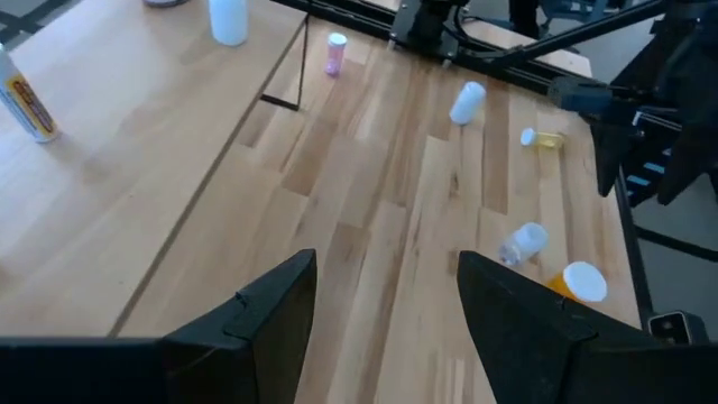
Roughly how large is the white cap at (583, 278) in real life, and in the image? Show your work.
True size ≈ 4.3 cm
Edge pixels: (575, 262), (594, 300)
Apparent size = √((594 − 575)² + (300 − 262)²) = 42 px
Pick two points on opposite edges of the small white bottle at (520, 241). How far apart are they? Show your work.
True size ≈ 3.4 cm
Edge pixels: (514, 232), (531, 256)
Apparent size = √((531 − 514)² + (256 − 232)²) = 29 px
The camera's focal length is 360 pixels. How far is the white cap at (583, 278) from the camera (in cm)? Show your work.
Depth = focal length × true size ÷ apparent size = 360 × 4.3 ÷ 42 = 36.9 cm
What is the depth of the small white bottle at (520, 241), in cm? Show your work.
Depth = focal length × true size ÷ apparent size = 360 × 3.4 ÷ 29 = 42.2 cm
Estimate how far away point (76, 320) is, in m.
0.208
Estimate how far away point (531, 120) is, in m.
0.630
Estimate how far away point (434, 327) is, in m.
0.404
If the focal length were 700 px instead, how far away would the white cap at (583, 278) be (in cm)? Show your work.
Depth = focal length × true size ÷ apparent size = 700 × 4.3 ÷ 42 = 71.7 cm
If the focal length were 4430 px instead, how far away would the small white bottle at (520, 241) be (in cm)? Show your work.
Depth = focal length × true size ÷ apparent size = 4430 × 3.4 ÷ 29 = 519.4 cm
